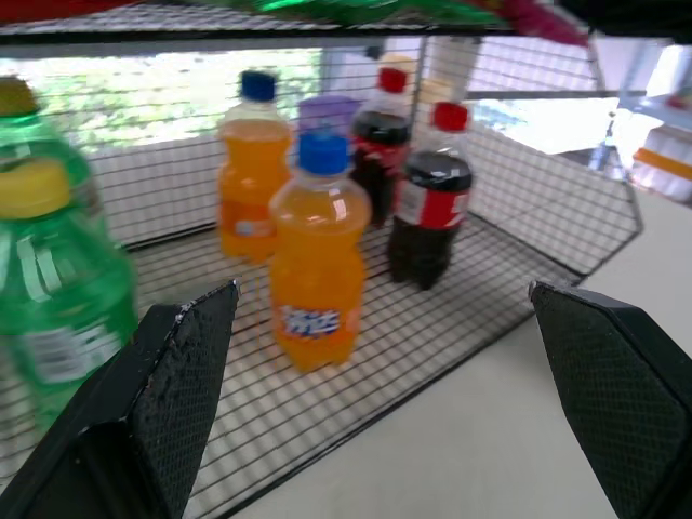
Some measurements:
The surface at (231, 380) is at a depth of 11 inches.
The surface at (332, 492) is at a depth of 9 inches.
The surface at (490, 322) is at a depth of 14 inches.
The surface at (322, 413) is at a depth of 11 inches.
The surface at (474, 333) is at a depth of 13 inches.
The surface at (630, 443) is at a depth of 3 inches.
